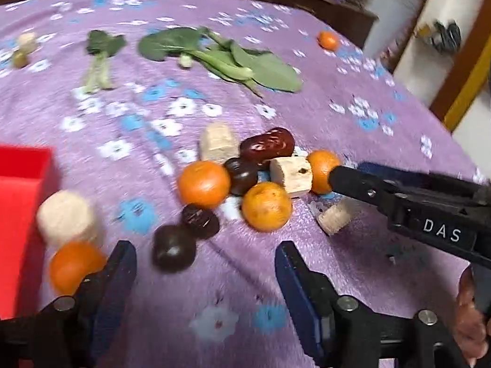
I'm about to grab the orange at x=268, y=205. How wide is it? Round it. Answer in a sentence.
The real-world width of the orange at x=268, y=205 is close to 3 cm.
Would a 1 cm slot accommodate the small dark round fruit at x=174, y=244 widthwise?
no
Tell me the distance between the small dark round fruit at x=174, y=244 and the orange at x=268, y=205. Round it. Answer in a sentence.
distance from the small dark round fruit at x=174, y=244 to the orange at x=268, y=205 is roughly 6 cm
